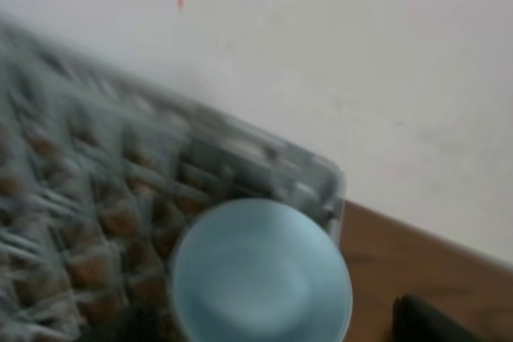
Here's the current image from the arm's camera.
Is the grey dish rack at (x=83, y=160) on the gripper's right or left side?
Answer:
left
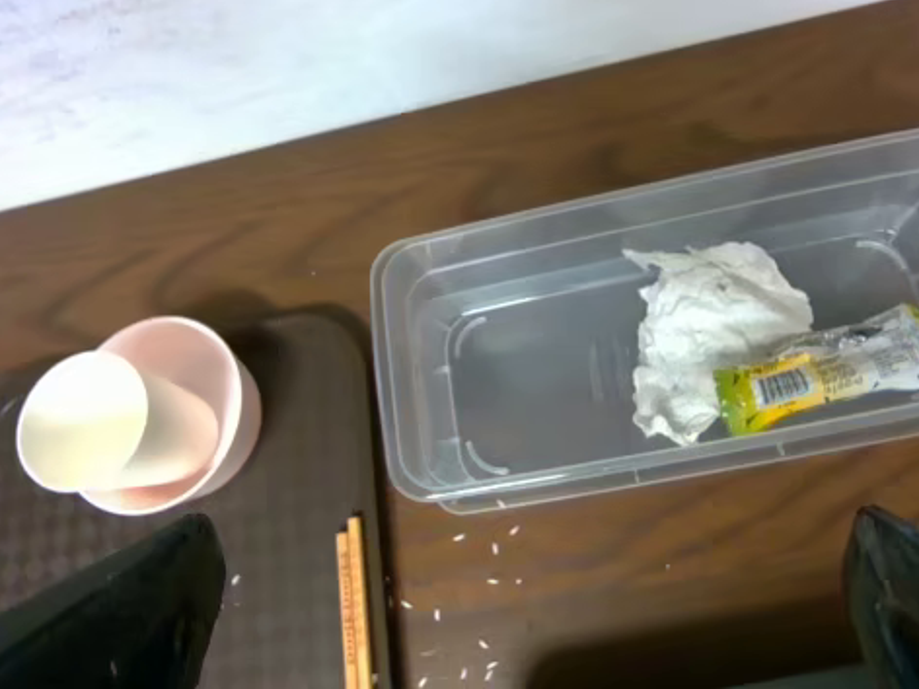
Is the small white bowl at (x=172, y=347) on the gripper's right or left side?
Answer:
left
